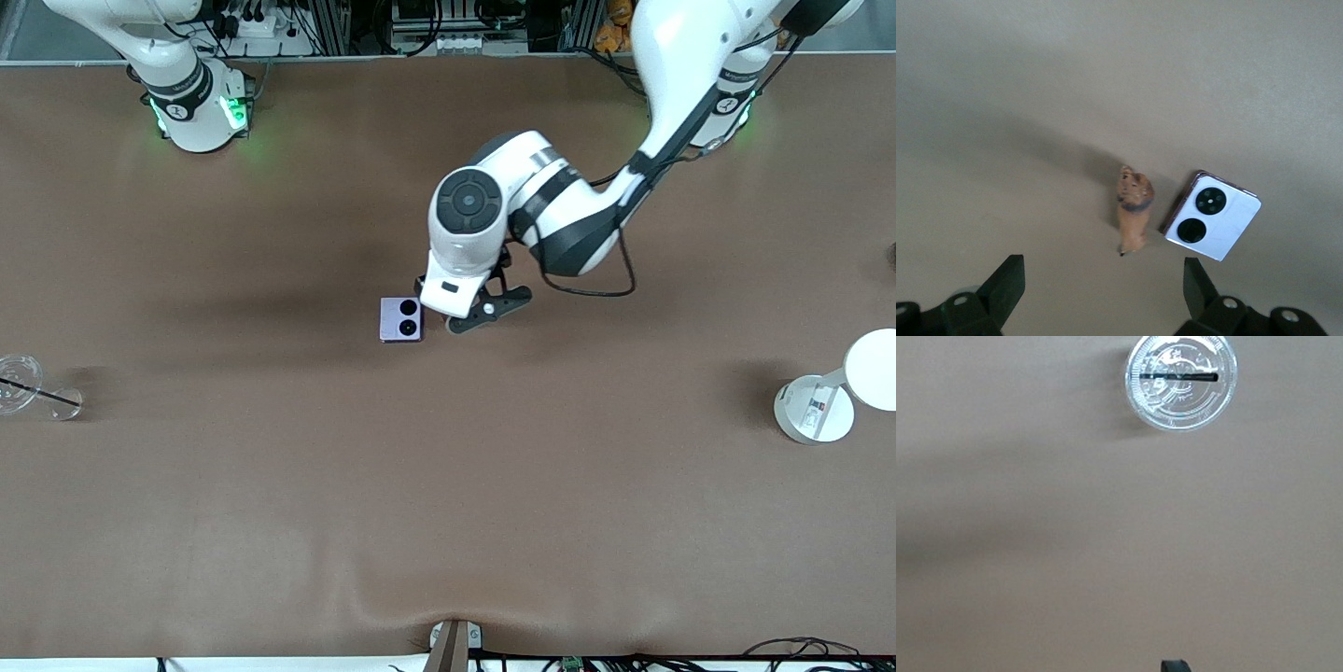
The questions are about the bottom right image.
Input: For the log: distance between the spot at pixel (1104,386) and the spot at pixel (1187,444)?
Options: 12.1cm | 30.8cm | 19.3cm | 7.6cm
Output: 12.1cm
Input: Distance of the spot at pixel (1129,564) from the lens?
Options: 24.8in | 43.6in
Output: 24.8in
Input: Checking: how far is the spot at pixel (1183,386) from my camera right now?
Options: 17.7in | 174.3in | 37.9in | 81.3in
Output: 17.7in
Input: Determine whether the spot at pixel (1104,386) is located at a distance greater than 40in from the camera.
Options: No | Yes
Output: No
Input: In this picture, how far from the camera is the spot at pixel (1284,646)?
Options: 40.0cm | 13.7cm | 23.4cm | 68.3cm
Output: 68.3cm
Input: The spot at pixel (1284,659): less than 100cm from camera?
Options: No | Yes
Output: Yes
